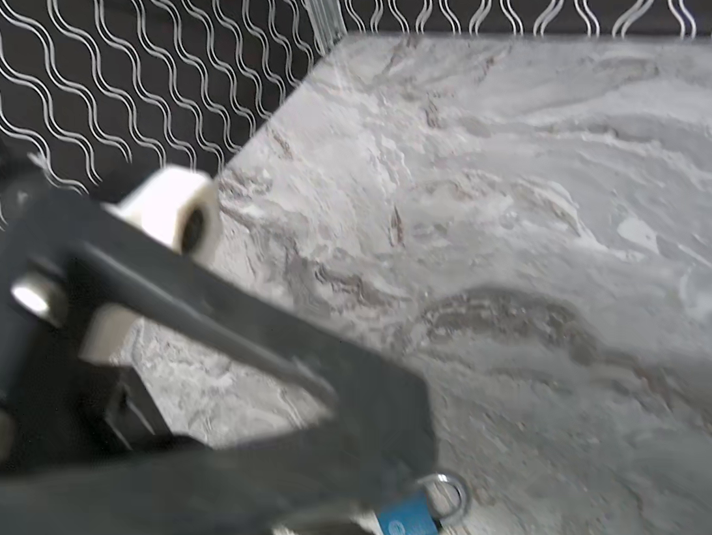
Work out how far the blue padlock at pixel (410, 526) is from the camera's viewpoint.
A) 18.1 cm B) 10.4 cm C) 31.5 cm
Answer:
C) 31.5 cm
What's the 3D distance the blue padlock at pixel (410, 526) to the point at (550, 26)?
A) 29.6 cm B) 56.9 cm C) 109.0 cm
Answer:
B) 56.9 cm
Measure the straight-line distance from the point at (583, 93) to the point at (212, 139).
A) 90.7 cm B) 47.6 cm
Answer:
B) 47.6 cm
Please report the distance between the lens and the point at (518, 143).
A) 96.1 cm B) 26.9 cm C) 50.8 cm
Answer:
C) 50.8 cm
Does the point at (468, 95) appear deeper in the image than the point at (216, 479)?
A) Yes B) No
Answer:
A) Yes
